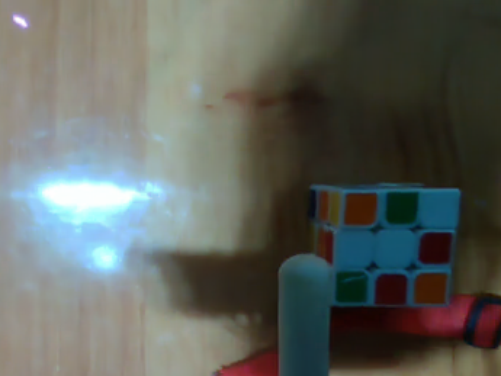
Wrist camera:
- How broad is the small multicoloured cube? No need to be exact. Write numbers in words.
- Seven centimetres
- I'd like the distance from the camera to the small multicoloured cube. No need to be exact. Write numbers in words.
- Thirty centimetres
